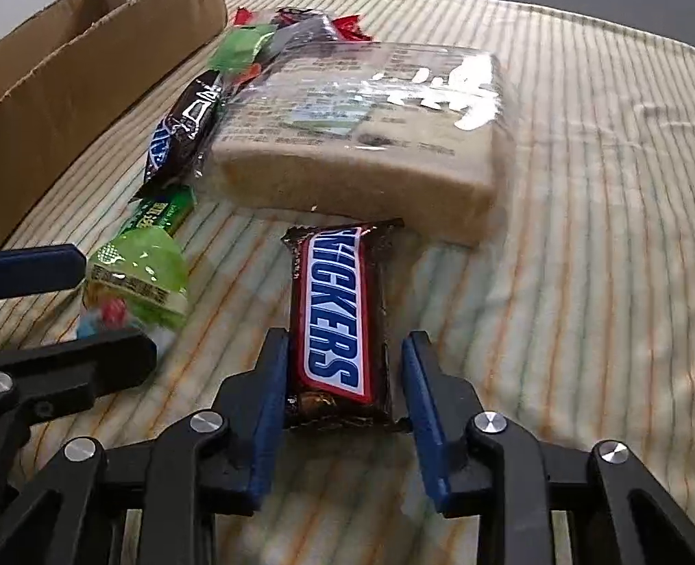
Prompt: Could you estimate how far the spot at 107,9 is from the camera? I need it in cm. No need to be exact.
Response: 28 cm.

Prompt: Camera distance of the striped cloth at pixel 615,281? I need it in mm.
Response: 130 mm.

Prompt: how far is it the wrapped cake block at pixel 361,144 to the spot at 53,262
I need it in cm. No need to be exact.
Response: 12 cm.

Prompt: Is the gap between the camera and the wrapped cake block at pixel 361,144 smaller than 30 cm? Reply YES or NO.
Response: YES.

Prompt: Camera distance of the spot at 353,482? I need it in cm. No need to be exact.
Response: 11 cm.

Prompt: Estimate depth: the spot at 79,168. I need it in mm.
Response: 190 mm.

